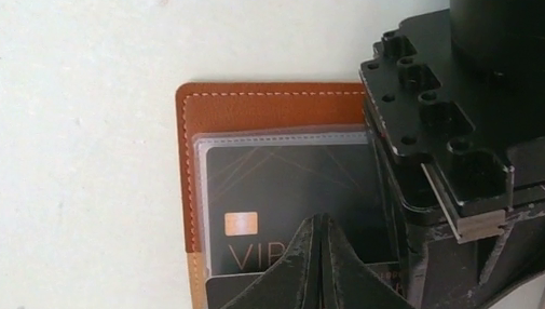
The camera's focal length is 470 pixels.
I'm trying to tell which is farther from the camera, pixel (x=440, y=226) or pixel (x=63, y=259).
Pixel (x=63, y=259)
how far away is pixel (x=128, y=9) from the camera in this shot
15.0 cm
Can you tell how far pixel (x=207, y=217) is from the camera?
15.6 cm
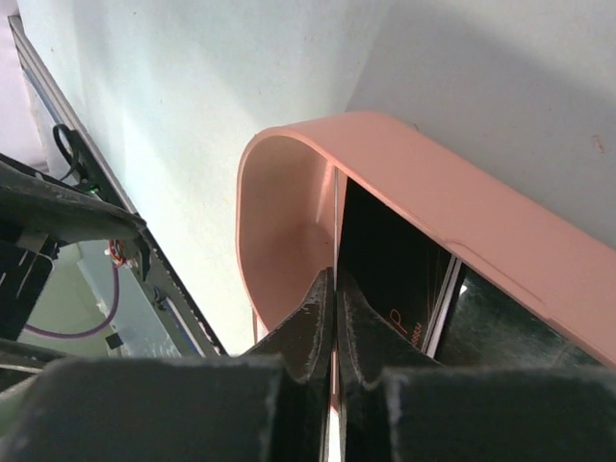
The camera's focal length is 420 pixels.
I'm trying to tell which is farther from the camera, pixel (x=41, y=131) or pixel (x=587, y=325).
Pixel (x=41, y=131)
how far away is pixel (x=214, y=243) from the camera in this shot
31.0 cm
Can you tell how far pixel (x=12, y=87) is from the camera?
66.0 cm
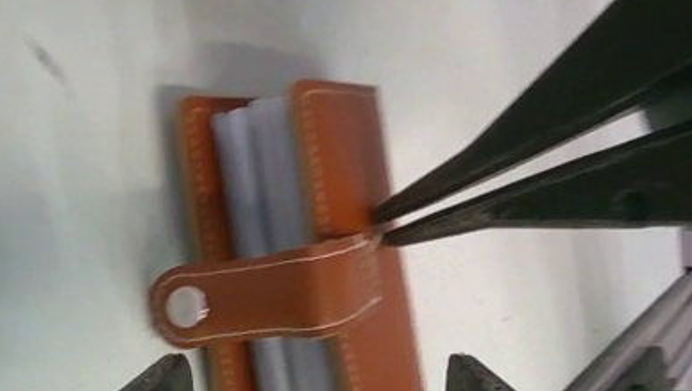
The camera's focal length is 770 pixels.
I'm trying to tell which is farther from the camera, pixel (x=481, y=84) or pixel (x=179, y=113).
Pixel (x=481, y=84)
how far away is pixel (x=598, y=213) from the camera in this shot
17.4 cm
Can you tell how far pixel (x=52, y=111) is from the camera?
16.9 cm
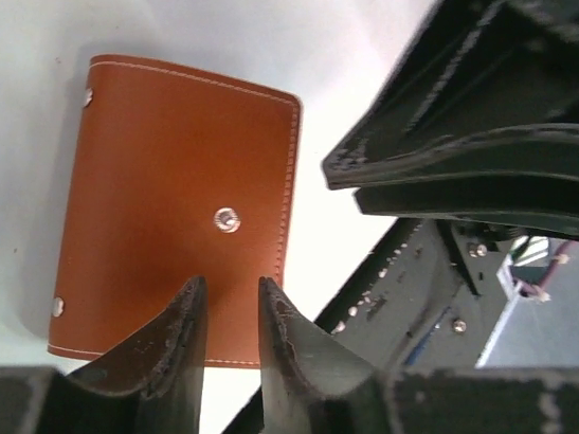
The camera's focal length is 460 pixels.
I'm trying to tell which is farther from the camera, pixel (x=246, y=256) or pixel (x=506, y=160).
Pixel (x=246, y=256)
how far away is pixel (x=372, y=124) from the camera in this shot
17.0 cm
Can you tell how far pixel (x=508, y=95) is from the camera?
13.4 cm
